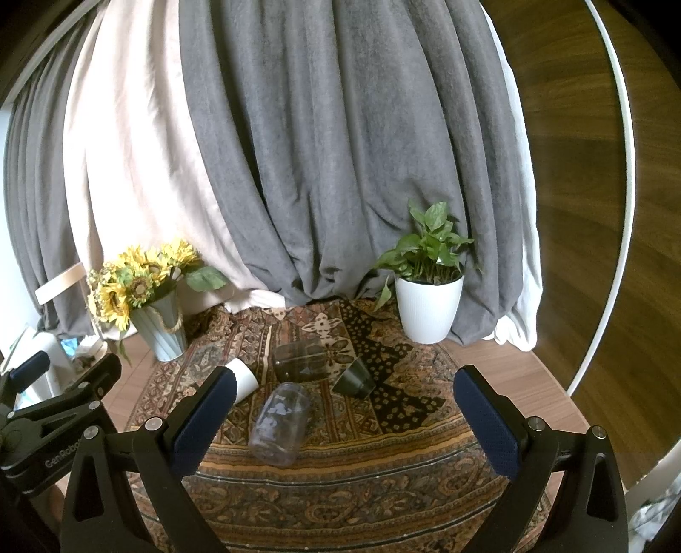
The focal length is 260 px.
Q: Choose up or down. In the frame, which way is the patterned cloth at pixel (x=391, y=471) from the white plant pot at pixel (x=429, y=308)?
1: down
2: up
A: 1
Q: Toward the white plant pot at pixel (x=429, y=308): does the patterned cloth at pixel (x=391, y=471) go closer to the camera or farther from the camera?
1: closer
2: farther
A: 2
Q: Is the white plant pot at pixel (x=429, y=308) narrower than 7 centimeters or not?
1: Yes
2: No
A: 2
